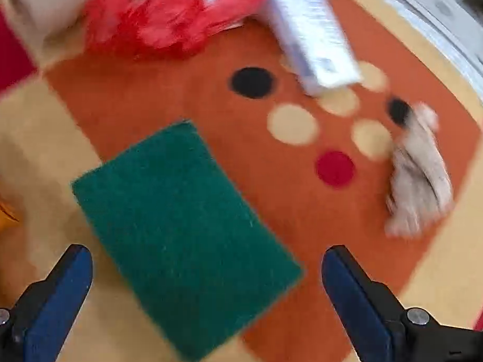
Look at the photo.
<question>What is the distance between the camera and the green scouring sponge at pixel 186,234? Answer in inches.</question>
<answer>It's 5.2 in away.</answer>
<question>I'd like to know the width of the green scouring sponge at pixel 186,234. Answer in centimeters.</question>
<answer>6.2 cm, roughly.</answer>
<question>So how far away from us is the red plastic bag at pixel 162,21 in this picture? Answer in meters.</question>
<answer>Roughly 0.185 m from the viewpoint.</answer>
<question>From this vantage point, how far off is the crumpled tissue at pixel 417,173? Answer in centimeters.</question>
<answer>Roughly 16.9 cm.</answer>
